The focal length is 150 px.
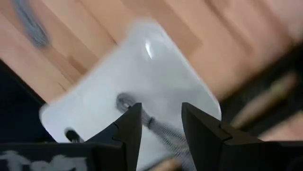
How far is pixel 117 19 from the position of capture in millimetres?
230

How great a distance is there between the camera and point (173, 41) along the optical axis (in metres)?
0.225

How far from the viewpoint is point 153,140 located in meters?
0.242

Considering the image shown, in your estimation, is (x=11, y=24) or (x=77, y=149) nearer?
(x=77, y=149)

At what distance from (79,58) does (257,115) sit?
0.291 metres

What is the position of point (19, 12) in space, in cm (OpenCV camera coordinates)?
(-21.8, -11.9, 25.4)

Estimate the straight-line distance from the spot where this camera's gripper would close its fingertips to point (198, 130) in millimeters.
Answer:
33

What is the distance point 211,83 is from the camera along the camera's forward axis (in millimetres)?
230

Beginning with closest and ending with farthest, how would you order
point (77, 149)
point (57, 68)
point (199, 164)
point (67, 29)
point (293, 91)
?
point (77, 149), point (199, 164), point (293, 91), point (67, 29), point (57, 68)

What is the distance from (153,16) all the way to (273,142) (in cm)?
21.6

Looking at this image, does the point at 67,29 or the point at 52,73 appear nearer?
the point at 67,29

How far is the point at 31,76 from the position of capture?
0.283 metres

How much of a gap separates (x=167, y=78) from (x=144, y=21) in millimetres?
90

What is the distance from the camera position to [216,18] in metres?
0.207

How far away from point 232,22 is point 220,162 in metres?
0.201

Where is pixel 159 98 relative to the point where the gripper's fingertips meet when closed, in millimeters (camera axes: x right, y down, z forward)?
(3, 3, 136)

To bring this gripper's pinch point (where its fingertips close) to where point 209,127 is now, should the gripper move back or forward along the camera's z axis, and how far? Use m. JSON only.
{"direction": "back", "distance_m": 0.039}

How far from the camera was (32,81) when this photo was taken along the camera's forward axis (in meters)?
0.285

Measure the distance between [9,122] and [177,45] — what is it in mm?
383

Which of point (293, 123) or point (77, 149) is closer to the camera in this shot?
point (77, 149)

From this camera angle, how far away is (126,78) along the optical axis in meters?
0.247

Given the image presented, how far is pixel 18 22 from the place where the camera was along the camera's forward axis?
259 mm

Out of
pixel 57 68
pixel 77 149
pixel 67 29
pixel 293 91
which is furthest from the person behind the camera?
pixel 57 68

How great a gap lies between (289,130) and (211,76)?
0.131 m

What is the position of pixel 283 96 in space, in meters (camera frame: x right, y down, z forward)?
(0.183, 0.016, 0.211)

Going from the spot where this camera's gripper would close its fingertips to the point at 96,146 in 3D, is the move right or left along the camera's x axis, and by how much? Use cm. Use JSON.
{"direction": "left", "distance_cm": 2.3}

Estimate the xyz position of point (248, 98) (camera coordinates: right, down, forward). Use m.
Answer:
(0.134, 0.019, 0.210)
